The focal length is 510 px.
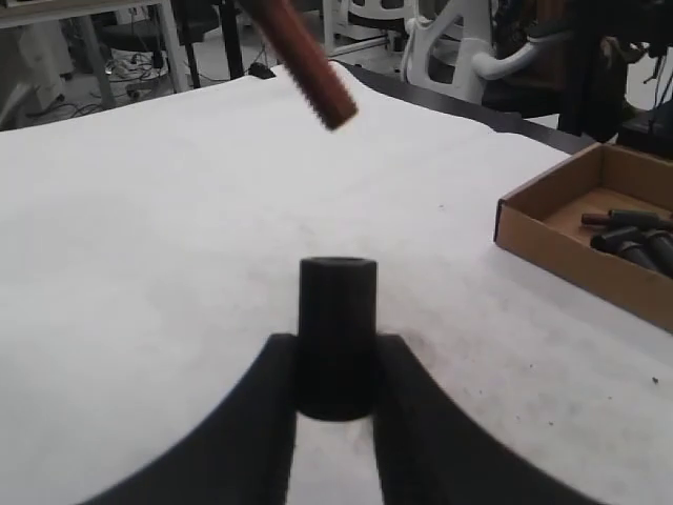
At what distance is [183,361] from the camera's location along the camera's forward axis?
1.075 ft

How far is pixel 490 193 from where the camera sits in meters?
0.50

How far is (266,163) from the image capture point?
563 millimetres

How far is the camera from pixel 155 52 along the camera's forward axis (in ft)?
8.24

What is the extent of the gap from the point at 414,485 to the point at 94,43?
3.07m

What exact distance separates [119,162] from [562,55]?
1.34 m

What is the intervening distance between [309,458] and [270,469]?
0.696 ft

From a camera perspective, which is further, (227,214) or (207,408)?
(227,214)

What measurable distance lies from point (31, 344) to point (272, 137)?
0.36 meters

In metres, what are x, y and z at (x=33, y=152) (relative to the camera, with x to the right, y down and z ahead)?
(-0.355, -0.091, 0.606)

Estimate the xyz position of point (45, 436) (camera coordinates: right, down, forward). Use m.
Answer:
(-0.160, 0.112, 0.284)

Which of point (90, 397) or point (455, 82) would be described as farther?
point (455, 82)

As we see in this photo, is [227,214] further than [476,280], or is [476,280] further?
[227,214]

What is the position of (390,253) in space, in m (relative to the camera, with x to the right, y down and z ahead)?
(0.042, 0.019, 0.419)

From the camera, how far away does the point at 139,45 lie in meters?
2.50

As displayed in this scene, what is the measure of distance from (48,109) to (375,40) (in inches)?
82.55

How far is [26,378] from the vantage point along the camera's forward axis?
319 mm

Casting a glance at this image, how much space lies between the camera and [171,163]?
57.0 cm

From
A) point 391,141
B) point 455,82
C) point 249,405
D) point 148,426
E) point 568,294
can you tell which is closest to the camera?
point 249,405

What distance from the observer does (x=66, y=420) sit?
292 mm

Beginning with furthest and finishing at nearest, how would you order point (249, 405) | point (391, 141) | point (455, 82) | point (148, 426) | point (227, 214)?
point (455, 82), point (391, 141), point (227, 214), point (148, 426), point (249, 405)

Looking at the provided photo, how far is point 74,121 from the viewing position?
684 mm

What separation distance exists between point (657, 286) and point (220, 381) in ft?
0.90
